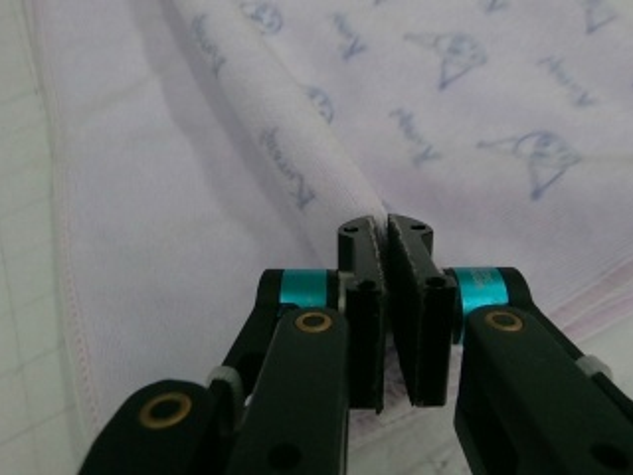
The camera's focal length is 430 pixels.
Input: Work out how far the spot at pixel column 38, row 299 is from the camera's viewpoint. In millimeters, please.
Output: Around 143 millimeters.
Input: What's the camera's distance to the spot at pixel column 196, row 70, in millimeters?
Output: Approximately 183 millimeters.
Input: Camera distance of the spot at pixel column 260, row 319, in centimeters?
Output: It's about 8.2 centimeters away.
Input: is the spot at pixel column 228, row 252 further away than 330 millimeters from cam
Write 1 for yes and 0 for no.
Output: 0
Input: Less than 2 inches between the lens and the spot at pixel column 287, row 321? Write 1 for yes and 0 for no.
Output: 0
